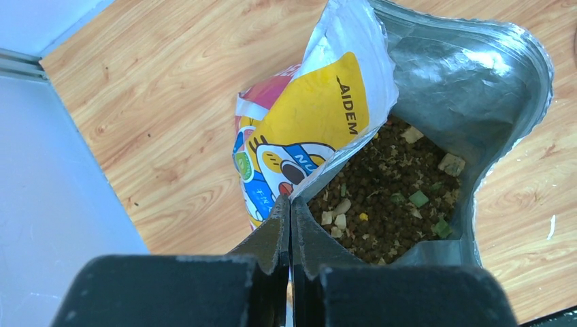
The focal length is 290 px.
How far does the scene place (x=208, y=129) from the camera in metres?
0.450

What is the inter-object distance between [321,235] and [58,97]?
618 millimetres

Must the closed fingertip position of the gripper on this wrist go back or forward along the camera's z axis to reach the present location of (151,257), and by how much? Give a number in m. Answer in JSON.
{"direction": "back", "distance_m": 0.115}

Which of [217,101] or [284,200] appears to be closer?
[284,200]

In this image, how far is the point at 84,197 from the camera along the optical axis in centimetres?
48.1

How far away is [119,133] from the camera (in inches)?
18.76

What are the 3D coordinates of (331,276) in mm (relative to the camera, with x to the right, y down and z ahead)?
(4, 13, 35)

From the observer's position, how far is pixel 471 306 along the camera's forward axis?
0.031 metres

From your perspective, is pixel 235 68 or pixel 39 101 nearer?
pixel 235 68

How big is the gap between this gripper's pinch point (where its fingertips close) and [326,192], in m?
0.164

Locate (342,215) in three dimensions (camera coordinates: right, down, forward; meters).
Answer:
(0.049, 0.050, 0.298)

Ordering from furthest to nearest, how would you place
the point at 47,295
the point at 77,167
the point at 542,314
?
the point at 77,167, the point at 542,314, the point at 47,295

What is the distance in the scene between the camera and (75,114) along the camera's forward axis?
1.594ft

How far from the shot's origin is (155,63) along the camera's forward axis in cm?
45.0

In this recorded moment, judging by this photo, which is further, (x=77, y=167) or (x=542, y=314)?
(x=77, y=167)

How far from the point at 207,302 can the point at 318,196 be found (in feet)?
0.921

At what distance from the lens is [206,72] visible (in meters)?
0.438

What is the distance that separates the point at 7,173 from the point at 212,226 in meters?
0.286

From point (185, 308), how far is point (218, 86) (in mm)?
441

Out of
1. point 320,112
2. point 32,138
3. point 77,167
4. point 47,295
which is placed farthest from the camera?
point 77,167

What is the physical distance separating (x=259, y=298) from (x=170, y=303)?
1.1 cm

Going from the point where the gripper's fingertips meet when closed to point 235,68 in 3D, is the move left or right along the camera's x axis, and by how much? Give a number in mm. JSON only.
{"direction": "left", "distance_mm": 85}

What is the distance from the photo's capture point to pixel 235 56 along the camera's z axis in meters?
0.428

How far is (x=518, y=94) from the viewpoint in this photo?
169mm

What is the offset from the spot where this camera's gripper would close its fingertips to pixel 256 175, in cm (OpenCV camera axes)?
(-3.0, -1.0, 9.8)

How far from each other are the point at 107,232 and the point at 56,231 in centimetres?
7.5

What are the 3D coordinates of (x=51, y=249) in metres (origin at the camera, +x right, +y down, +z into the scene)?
(-0.333, 0.114, 0.400)
